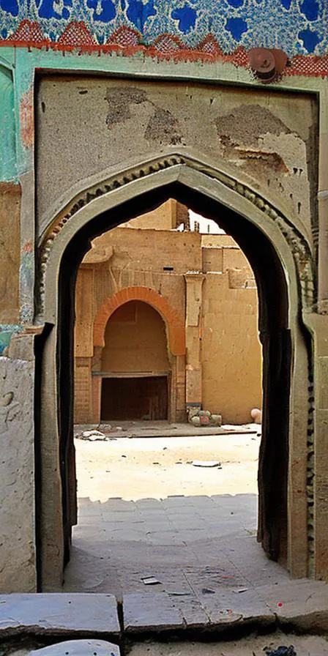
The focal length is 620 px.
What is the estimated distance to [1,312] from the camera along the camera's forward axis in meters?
3.75

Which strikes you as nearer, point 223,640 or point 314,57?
point 223,640

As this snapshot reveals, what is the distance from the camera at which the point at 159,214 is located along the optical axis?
1962 cm

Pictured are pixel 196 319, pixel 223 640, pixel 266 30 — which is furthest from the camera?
pixel 196 319

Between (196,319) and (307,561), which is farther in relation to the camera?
(196,319)

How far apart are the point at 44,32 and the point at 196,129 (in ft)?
3.66

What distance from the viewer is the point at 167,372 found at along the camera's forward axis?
52.9 ft

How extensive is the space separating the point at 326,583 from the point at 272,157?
2.75 m

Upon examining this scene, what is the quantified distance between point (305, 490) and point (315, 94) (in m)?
2.59

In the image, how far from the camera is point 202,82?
4.00 metres

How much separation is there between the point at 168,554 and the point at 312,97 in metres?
3.50

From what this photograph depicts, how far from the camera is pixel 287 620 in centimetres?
349

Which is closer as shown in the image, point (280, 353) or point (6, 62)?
point (6, 62)

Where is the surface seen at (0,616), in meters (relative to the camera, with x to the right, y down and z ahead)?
(-0.87, 1.53, 3.29)

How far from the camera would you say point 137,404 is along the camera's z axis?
59.7 feet

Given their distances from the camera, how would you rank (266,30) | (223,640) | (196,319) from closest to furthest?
(223,640) < (266,30) < (196,319)

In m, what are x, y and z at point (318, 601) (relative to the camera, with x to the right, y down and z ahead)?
(0.90, 1.61, 3.63)

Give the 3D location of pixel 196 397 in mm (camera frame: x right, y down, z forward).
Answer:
(804, 1725, 15273)

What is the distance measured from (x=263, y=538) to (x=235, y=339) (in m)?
11.1

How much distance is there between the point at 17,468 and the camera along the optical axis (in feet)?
11.9

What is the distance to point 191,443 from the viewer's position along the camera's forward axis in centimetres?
1241

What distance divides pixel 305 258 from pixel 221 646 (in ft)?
7.77

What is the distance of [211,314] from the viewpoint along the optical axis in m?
15.7
